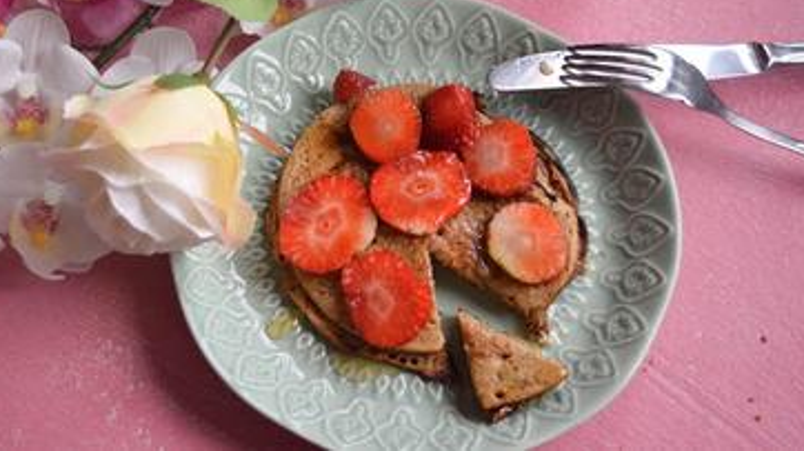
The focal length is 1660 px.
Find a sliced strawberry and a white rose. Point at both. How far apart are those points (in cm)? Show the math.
Sliced strawberry: pixel (420, 189), depth ≈ 67.9 cm
White rose: pixel (156, 167), depth ≈ 59.3 cm
Gap across the image ≈ 9.9 cm
Depth gap = 67.9 − 59.3 = 8.6 cm
Straight-line distance = √(gap across the image² + depth gap²) = √(9.9² + 8.6²) = 13.1 cm
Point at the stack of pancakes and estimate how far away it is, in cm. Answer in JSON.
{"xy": [420, 249], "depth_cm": 67.9}
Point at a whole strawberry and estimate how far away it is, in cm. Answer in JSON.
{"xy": [449, 118], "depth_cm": 68.6}
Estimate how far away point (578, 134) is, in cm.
70.6
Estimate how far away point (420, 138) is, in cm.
69.7
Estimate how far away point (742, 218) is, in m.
0.69
